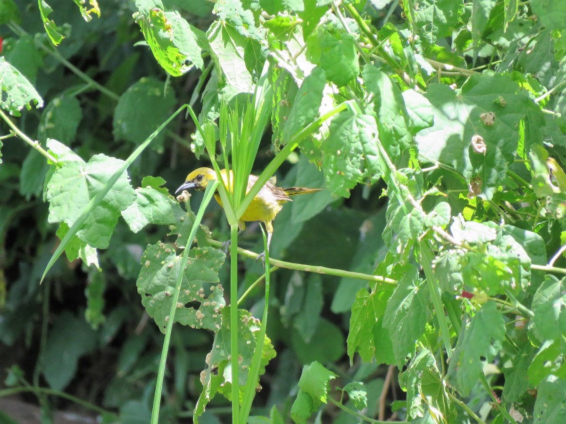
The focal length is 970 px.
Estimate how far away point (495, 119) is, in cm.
113.7
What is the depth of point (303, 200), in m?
1.755
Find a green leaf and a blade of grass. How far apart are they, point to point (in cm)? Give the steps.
Green leaf: at (472, 124), depth ≈ 114.5 cm
Blade of grass: at (104, 192), depth ≈ 108.1 cm
Gap in the image plane ≈ 43.0 cm
Depth gap = 114.5 - 108.1 = 6.4 cm
Straight-line distance = sqrt(gap in the image plane^2 + depth gap^2) = sqrt(43.0^2 + 6.4^2) = 43.5 cm
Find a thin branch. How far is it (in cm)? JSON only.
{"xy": [312, 267], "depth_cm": 118.1}
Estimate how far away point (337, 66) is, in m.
1.036
